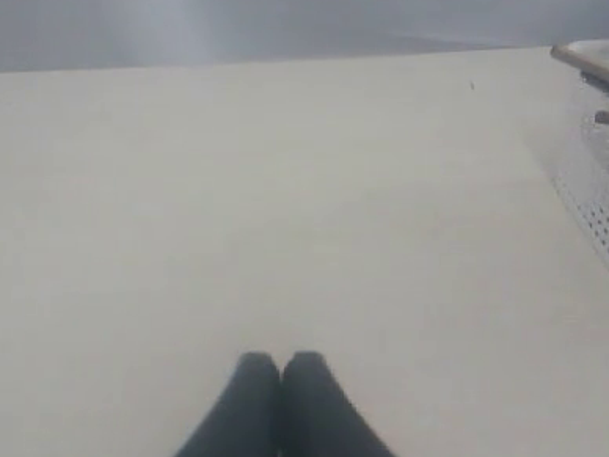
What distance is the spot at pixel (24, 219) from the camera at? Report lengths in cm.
I'd say 47.4 cm.
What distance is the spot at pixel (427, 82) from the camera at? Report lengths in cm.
The spot at pixel (427, 82) sits about 63.8 cm away.
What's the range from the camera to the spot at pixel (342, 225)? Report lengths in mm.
Depth: 467 mm.
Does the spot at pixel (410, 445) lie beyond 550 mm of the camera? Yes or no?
No
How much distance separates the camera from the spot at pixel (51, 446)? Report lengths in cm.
Somewhere near 33.3 cm.
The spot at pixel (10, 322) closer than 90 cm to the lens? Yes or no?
Yes
